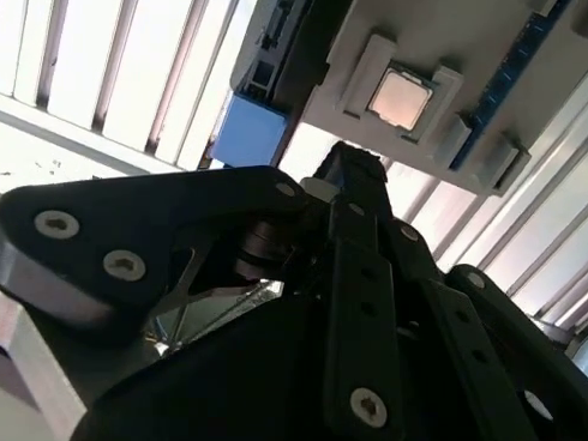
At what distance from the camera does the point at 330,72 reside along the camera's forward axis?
30.3 cm

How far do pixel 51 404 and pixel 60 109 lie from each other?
32.2 centimetres

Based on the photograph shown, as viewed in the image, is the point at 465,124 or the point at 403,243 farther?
the point at 465,124

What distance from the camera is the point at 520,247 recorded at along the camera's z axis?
37.9 cm

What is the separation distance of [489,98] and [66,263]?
28.4 cm

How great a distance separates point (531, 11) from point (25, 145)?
0.359 m

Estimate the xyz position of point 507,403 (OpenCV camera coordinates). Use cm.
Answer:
(3.5, 3.0, 7.6)

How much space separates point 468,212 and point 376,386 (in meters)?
0.322

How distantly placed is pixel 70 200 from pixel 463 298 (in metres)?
0.078

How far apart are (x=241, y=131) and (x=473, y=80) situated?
19.6 cm

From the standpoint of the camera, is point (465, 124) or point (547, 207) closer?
point (465, 124)

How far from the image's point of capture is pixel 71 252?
2.85 inches

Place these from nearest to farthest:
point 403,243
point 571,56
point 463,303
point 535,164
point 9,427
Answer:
point 463,303 → point 403,243 → point 571,56 → point 535,164 → point 9,427

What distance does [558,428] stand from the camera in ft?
0.305

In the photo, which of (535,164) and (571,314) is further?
(571,314)

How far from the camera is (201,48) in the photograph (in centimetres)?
31.2

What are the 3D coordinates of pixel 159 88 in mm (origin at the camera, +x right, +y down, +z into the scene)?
(-93, -91, 330)

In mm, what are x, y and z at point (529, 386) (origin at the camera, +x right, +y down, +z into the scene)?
(51, 36, 100)

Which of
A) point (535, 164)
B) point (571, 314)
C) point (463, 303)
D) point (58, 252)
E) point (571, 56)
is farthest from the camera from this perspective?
point (571, 314)

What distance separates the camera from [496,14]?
275mm

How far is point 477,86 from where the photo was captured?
0.300m

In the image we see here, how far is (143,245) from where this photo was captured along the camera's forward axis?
8.0 cm

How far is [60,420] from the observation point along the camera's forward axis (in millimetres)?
68
